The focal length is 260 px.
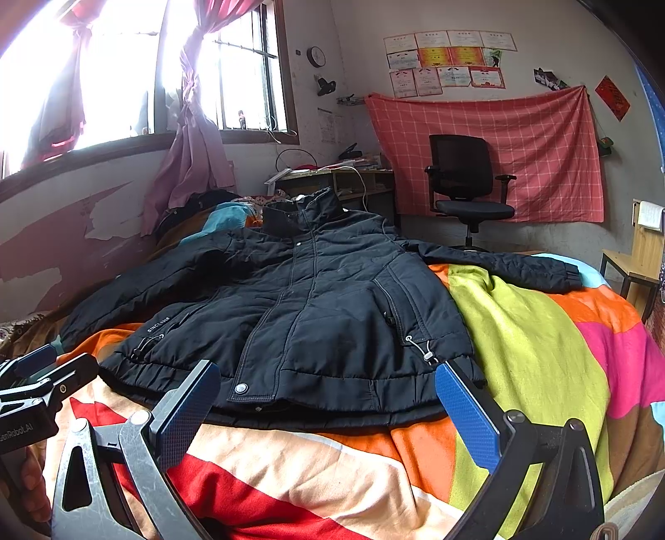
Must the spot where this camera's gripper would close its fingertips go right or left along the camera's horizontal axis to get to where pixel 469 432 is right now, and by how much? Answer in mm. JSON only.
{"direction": "right", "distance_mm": 51}

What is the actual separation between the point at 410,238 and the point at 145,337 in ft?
6.62

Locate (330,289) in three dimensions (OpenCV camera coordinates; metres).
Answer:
(0.001, 0.001, 0.459)

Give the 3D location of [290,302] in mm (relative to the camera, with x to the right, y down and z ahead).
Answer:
(-67, 24, 442)

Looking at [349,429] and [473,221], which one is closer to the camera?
[349,429]

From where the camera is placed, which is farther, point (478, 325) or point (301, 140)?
point (301, 140)

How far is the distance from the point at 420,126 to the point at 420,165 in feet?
1.04

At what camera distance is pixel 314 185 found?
110.0 cm

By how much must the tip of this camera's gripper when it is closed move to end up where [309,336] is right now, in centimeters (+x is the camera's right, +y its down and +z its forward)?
(-2.4, 1.9, 16.2)

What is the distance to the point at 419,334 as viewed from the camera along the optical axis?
0.973 feet

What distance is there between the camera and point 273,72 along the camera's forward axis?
45.27 inches

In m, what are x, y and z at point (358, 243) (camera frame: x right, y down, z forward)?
(0.070, -0.109, 0.616)

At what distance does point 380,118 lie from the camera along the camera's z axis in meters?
1.66

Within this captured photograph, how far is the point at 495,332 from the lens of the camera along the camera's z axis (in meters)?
0.28

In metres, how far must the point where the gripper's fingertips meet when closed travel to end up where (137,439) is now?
0.10

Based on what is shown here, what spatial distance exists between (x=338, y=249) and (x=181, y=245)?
0.43 m

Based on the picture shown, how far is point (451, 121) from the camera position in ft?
4.68

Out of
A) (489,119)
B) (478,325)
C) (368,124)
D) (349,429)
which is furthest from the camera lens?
(368,124)

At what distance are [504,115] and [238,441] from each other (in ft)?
7.21

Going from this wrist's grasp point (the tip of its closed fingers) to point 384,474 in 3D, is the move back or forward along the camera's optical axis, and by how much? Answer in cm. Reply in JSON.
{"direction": "forward", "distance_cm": 4.3}

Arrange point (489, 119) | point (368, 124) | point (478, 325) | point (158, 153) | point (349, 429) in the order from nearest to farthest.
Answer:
point (349, 429)
point (478, 325)
point (158, 153)
point (489, 119)
point (368, 124)

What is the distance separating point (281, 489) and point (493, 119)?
7.079 feet

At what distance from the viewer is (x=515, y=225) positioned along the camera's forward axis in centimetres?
150.6

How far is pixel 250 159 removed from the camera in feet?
3.66

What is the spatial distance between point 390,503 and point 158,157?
1.12 meters

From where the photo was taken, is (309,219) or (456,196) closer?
(309,219)

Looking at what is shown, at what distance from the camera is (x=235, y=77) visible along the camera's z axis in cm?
101.3
